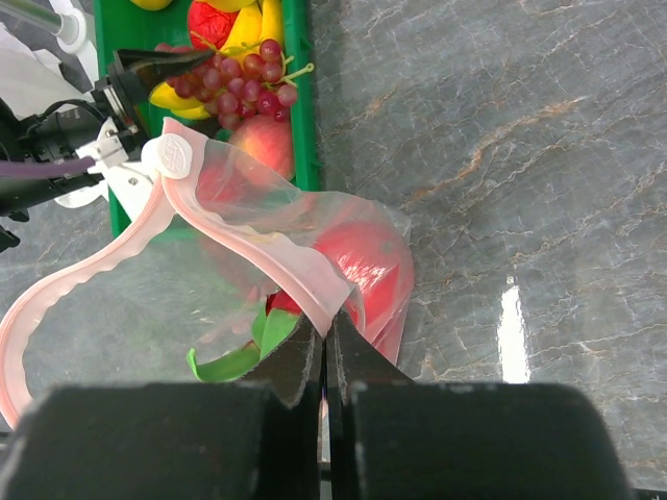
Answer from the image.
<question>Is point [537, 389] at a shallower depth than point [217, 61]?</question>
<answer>yes</answer>
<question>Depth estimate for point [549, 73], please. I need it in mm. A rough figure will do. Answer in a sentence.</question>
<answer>The distance between the camera and point [549, 73] comes out to 352 mm.</answer>
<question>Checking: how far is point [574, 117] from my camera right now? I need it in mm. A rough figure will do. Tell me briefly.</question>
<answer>The photo places point [574, 117] at a depth of 347 mm.</answer>
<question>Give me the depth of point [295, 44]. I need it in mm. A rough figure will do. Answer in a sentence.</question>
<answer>The distance between the camera and point [295, 44] comes out to 369 mm.</answer>
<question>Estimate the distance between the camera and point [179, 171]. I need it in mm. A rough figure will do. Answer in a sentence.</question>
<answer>From the viewpoint of this photo, point [179, 171] is 142 mm away.</answer>
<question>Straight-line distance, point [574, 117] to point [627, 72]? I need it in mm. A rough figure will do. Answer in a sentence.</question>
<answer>The vector from point [574, 117] to point [627, 72] has a length of 50 mm.</answer>
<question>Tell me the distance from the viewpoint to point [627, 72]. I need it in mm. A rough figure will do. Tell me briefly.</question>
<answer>The camera is separated from point [627, 72] by 332 mm.</answer>
